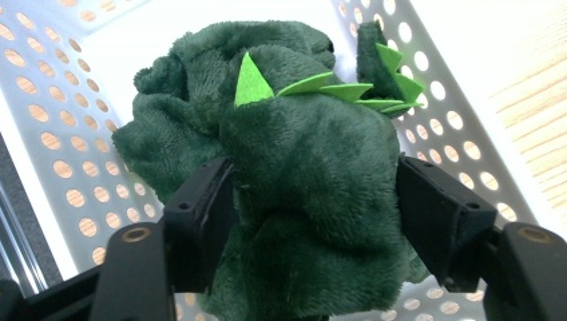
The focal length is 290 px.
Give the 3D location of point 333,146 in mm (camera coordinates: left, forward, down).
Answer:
(-16, 94, -5)

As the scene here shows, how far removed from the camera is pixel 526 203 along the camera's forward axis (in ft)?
0.343

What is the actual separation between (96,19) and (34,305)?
0.186m

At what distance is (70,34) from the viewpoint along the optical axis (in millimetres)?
176

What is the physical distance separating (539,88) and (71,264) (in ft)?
0.859

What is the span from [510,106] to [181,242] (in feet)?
0.667

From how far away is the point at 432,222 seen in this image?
0.074 meters

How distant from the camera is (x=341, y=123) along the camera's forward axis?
0.100m

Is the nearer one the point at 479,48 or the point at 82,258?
the point at 82,258

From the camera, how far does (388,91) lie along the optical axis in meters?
0.139

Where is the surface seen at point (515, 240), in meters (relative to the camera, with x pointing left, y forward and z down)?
(-0.049, 0.060, 0.017)

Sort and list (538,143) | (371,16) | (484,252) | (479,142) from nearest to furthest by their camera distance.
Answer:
(484,252), (479,142), (371,16), (538,143)

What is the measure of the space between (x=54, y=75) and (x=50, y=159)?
0.177ft

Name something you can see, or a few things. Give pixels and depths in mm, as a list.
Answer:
- plush toy (314, 174): 91 mm
- spikes (321, 86): 106 mm
- white basket wall (462, 121): 115 mm

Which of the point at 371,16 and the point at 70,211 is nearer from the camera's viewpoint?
the point at 70,211

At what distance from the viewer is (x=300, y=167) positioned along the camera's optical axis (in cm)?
9.4

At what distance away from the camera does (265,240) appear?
10.2cm

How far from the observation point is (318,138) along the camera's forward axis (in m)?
0.096
